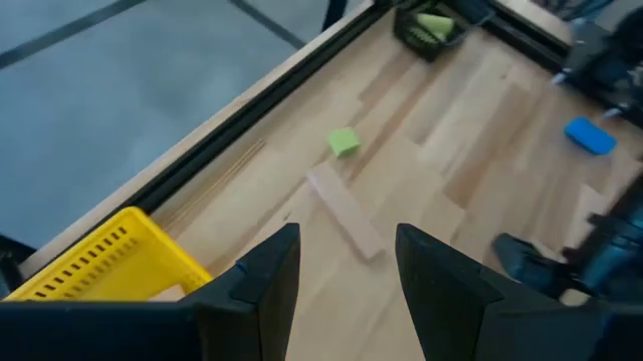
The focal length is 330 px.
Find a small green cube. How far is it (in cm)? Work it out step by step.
Location: (343, 138)
Edge pixels: (330, 147), (356, 135)
Size in the image = √((356 - 330)² + (147 - 135)²) = 29 px
True size ≈ 3.6 cm
Distance = focal length · true size / size in the image = 330 · 3.6 / 29 = 41.0 cm
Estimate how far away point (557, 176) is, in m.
0.479
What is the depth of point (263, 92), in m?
0.414
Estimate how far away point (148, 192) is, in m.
0.327
